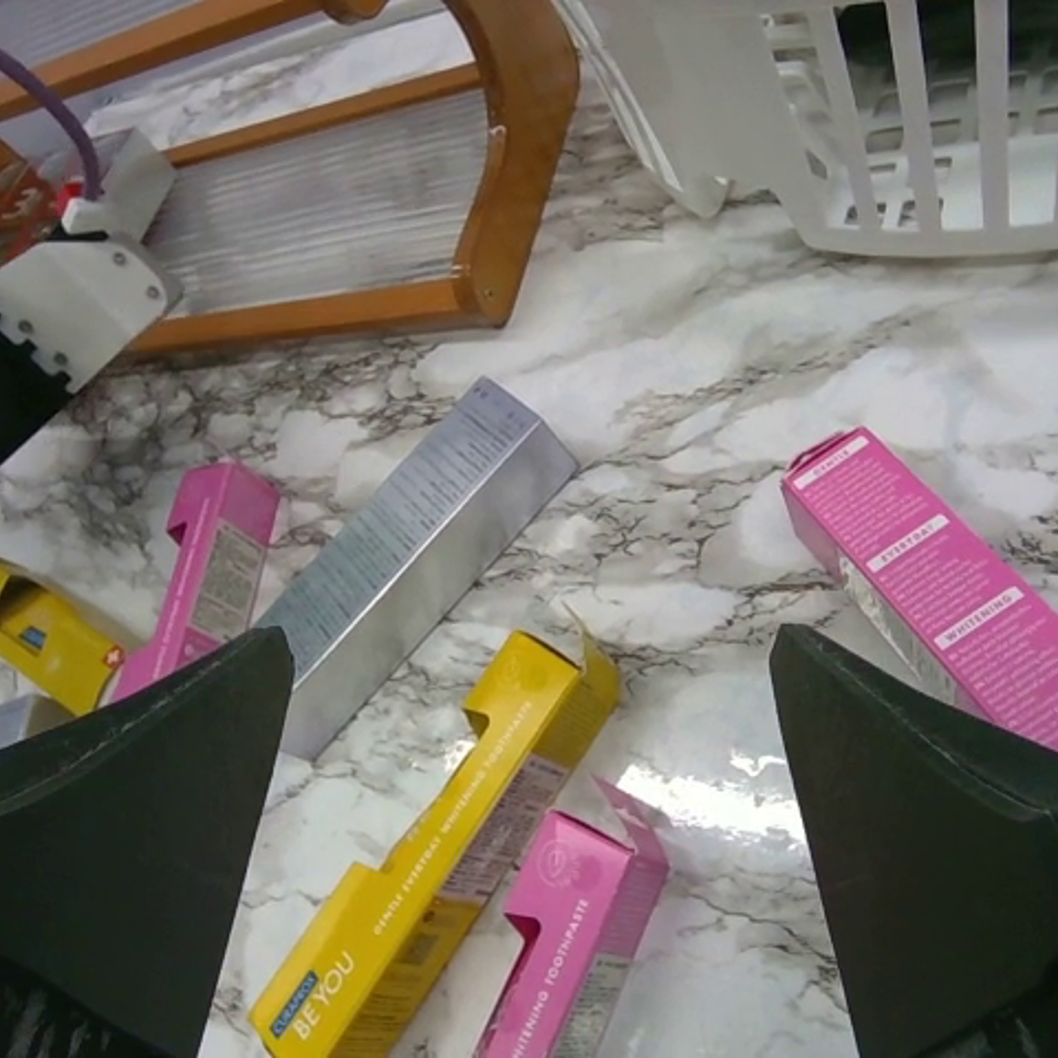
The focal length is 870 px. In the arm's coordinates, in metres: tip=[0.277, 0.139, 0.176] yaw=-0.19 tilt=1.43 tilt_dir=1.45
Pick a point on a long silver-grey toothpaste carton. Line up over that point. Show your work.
Long silver-grey toothpaste carton: pixel (483, 472)
Where the gripper would land: (755, 831)
Gap right in the image ≈ -0.079 m
Gap up in the image ≈ 0.136 m
Image right, in the arm's axes = (cos(yaw), sin(yaw)) = (cos(-0.19), sin(-0.19)) = (0.982, -0.189)
Image up, in the arm's axes = (-sin(yaw), cos(yaw)) = (0.189, 0.982)
Move = gap right × image right + gap up × image up = -0.079 × (0.982, -0.189) + 0.136 × (0.189, 0.982) = (-0.052, 0.148) m
Goal = tip + move = (0.277, 0.139) + (-0.052, 0.148) = (0.225, 0.287) m
Distance to move = √((-0.052)² + 0.148²) = 0.157 m
Lined up to begin with (within 0.02 m)? 0.157 ≥ 0.02, so no
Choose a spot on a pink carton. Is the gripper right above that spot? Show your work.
Pink carton: pixel (587, 887)
Where the gripper would land: (755, 831)
Gap right in the image ≈ -0.043 m
Gap up in the image ≈ -0.019 m
Image right, in the arm's axes = (cos(yaw), sin(yaw)) = (cos(-0.19), sin(-0.19)) = (0.982, -0.189)
Image up, in the arm's axes = (-sin(yaw), cos(yaw)) = (0.189, 0.982)
Move = gap right × image right + gap up × image up = -0.043 × (0.982, -0.189) + (-0.019) × (0.189, 0.982) = (-0.046, -0.011) m
Goal = tip + move = (0.277, 0.139) + (-0.046, -0.011) = (0.231, 0.128) m
Distance to move = √((-0.046)² + (-0.011)²) = 0.047 m
Lined up (within 0.02 m)? 0.047 ≥ 0.02, so no
